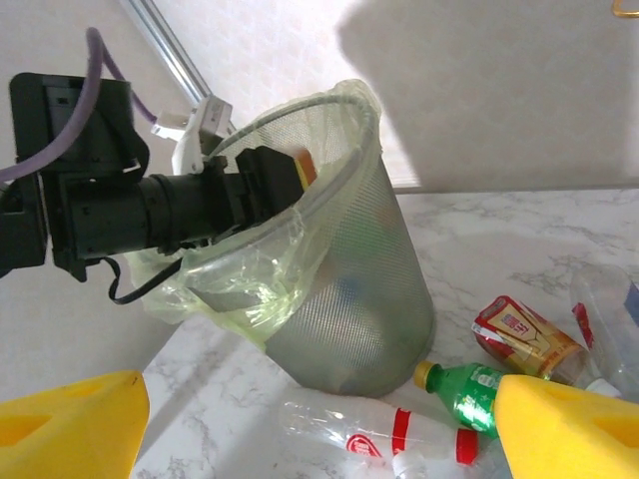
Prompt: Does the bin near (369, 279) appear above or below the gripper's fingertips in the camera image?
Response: above

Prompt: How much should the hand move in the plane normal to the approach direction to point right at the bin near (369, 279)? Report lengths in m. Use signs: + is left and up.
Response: (-0.040, -0.098)

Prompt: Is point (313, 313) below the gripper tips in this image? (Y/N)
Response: N

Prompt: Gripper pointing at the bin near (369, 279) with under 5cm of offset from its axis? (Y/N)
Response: N

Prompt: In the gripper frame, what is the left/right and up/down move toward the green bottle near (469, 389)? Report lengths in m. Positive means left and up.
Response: (-0.136, -0.202)

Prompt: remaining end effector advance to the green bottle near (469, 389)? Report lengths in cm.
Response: 20.3

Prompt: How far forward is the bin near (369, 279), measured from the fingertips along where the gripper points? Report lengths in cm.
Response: 22.5

